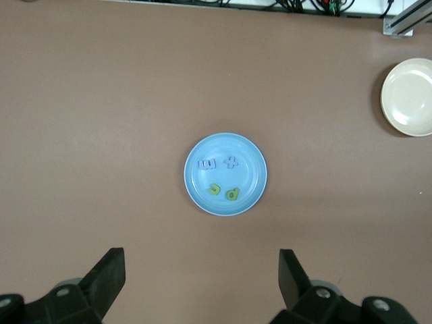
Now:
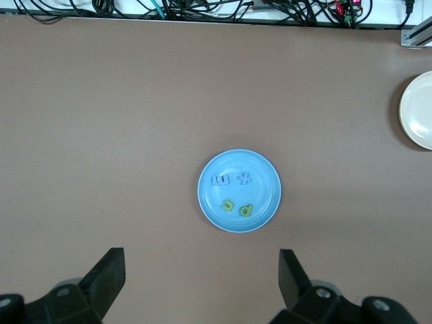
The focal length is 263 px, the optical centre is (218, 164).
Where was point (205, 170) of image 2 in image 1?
[192, 154]
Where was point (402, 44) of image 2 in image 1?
[384, 33]
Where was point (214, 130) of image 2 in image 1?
[201, 114]
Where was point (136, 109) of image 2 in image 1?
[121, 92]
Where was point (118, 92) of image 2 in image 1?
[103, 74]
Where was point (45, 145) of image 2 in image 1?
[26, 128]
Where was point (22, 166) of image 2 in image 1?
[2, 149]
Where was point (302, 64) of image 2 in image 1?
[288, 50]
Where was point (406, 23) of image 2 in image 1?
[388, 13]
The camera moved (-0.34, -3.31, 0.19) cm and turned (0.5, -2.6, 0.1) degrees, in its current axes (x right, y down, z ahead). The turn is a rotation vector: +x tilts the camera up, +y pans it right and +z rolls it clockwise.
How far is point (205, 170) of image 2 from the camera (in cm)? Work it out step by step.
Match in image 1: (192, 154)
Lens distortion: small
Without the rotation = (192, 154) rotated by (-0.5, 2.6, -0.1) degrees = (204, 156)
Disparity in y = 156 - 170 = -14 px
Pixels from centre = 156 - 164 = -8 px
Depth = (focal length * move down - pixels from centre * move ahead) / disparity = (263 * (-3.31) - (-8) * 0.19) / (-14) = (-870.53 - (-1.52)) / (-14) = -869.01 / (-14) = 62.1 cm
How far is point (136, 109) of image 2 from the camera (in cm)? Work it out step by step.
Match in image 1: (121, 92)
Lens distortion: small
Without the rotation = (121, 92) rotated by (-0.5, 2.6, -0.1) degrees = (134, 96)
Disparity in y = 96 - 109 = -13 px
Pixels from centre = 96 - 164 = -68 px
Depth = (focal length * move down - pixels from centre * move ahead) / disparity = (263 * (-3.31) - (-68) * 0.19) / (-13) = (-870.53 - (-12.92)) / (-13) = -857.61 / (-13) = 66.0 cm
